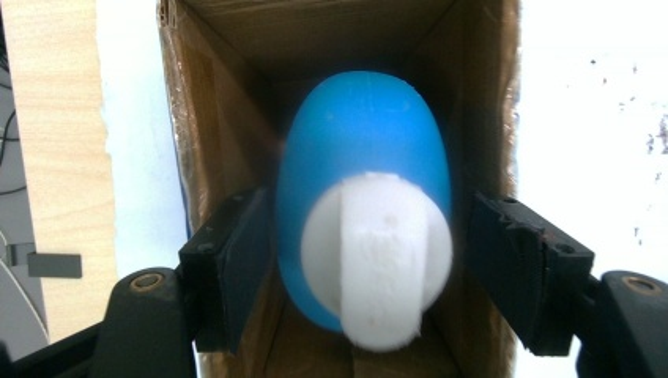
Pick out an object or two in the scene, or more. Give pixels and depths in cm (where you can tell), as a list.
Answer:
- white cap (378, 260)
- open-topped cardboard box (224, 118): 12.8 cm
- blue bottle (363, 134)

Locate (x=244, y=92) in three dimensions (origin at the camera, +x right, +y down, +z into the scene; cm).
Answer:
(-4.2, -4.6, 16.1)

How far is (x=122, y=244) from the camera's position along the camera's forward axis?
0.281 metres

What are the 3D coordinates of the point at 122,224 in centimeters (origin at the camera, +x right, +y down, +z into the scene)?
(-17.4, 2.9, 27.8)

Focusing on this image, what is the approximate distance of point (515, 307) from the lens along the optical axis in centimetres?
7.5

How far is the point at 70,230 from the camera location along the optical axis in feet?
0.949

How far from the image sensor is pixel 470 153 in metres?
0.112

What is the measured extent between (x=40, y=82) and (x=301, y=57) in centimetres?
24.2

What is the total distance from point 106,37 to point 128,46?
1.9 centimetres

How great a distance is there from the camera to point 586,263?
2.52 inches

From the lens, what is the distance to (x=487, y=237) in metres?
0.083

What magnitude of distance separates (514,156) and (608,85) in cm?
23.8

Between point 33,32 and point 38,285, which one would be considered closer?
point 33,32

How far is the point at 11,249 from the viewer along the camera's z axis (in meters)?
0.320

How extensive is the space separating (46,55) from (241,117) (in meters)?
0.241

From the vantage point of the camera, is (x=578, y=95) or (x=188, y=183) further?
(x=578, y=95)

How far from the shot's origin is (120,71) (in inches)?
10.36

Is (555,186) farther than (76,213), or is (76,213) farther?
(76,213)
